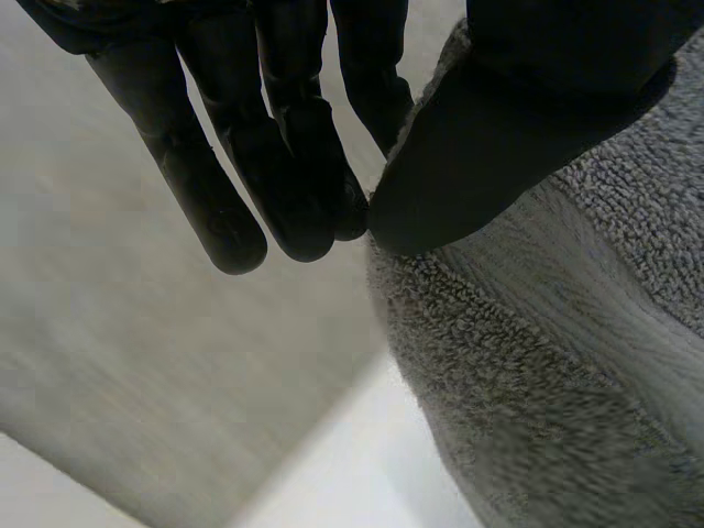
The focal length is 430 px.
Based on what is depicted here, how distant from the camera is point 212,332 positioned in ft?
1.912

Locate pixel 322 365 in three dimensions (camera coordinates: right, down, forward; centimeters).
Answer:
(-4.4, 14.3, 62.9)

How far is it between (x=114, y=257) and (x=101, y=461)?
267 mm

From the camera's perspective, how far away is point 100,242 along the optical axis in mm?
536

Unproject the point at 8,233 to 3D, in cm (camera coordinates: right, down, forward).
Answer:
(-41.0, -4.0, 50.9)

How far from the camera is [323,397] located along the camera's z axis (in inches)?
24.92

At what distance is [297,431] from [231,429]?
9.3 centimetres

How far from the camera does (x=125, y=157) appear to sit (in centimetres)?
53.7

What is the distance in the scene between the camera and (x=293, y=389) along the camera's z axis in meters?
0.619

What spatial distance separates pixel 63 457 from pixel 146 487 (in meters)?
0.111

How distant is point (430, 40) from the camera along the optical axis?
0.631m

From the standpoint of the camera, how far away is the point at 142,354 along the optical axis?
56.1 cm

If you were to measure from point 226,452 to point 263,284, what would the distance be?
24.2 centimetres

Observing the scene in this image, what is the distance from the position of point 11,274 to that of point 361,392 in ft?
1.540

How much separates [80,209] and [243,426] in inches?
13.96

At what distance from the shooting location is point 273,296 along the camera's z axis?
601mm

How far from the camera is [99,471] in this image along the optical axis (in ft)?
1.828

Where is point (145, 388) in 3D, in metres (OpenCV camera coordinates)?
(-0.273, 0.160, 0.565)
